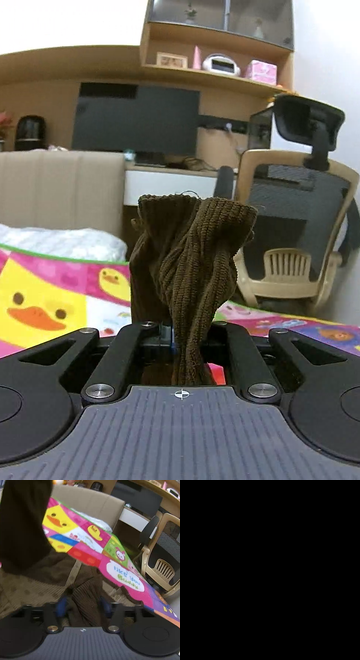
Question: Distance of point (69, 519) from the lens? A rough figure will do.
Answer: 54 cm.

Question: Is it the case that point (153, 616) lies farther from the camera than the bright cartoon-print play mat seen at (84, 535)?
Answer: No.

Question: At what distance from the camera does point (49, 609) appear? A rough figure will do.
Answer: 8 cm.

Question: distance camera point (161, 605)
A rough figure will do.
Answer: 28 cm.

Question: Give me the depth of point (96, 548). A rough figure will do.
Answer: 54 cm.

Question: What is the distance between the camera and point (158, 557)? A rough figure will do.
Answer: 69 cm.

Question: Depth reading at point (156, 499)? A rough figure will do.
Answer: 99 cm.

